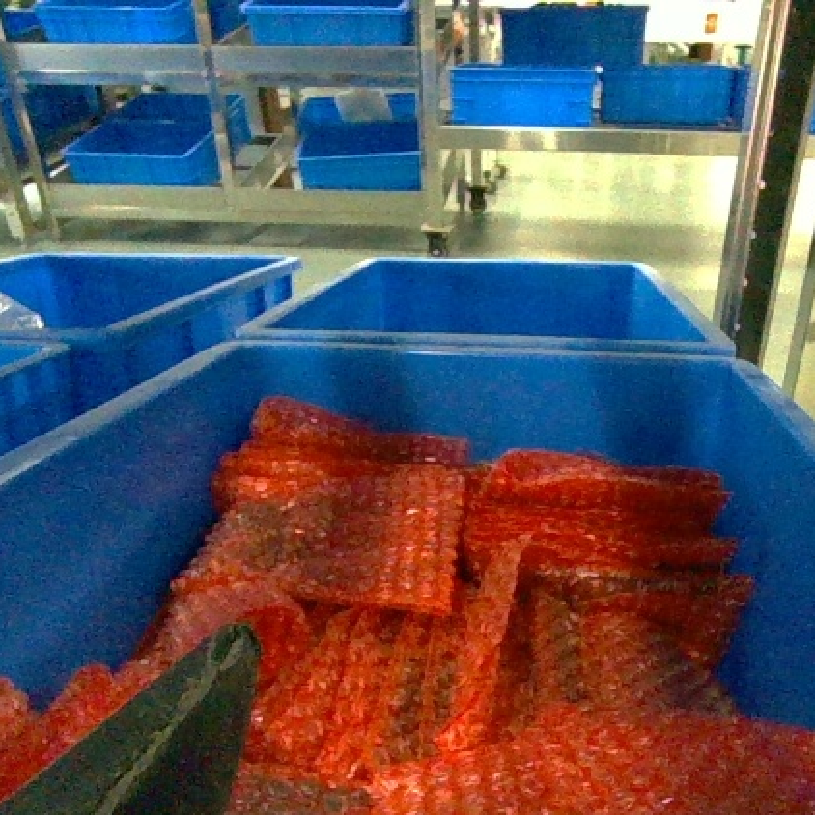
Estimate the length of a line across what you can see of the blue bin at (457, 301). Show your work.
Physical size ≈ 34.4 cm
Edge pixels: (299, 297), (699, 309)
Size in pixels = √((699 - 299)² + (309 - 297)²) = 400 px
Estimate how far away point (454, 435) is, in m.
0.524
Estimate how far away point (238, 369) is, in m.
0.491
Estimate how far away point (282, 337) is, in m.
0.525
